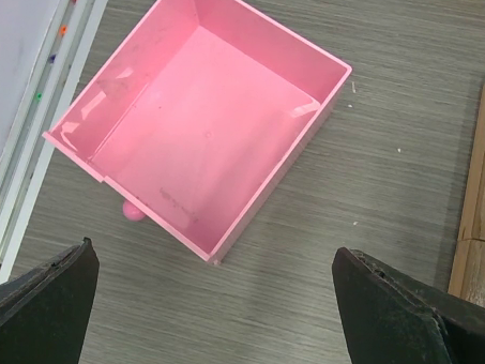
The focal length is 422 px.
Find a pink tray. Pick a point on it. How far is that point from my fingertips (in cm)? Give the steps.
Where the fingertips would meet: at (217, 258), depth ≈ 14.9 cm
Pink tray: at (263, 28), depth ≈ 31.0 cm
Forward = object depth - fingertip depth = 31.0 - 14.9 = 16.1 cm
Right of the fingertips ≈ 3.1 cm
Down from the fingertips ≈ -15.1 cm
Distance = sqrt(forward^2 + right^2 + down^2) = sqrt(16.1^2 + 3.1^2 + (-15.1)^2) = 22.3 cm
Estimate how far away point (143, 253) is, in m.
0.348
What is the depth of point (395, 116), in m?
0.352
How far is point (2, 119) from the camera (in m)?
0.416
